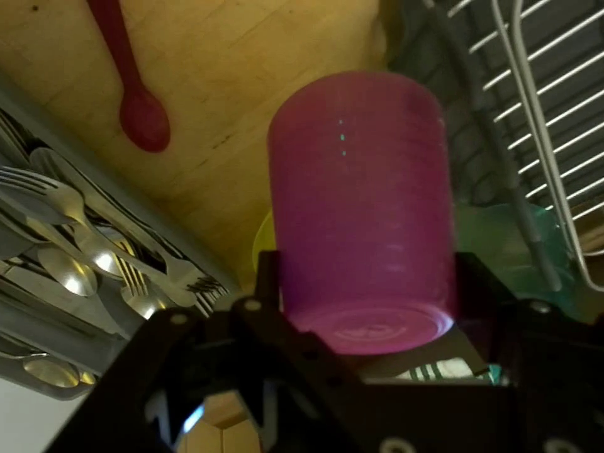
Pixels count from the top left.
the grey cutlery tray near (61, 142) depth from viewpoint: 28 cm
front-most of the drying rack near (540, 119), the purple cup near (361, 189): the purple cup
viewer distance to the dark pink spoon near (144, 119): 32 cm
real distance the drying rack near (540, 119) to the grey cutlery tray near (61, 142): 28 cm
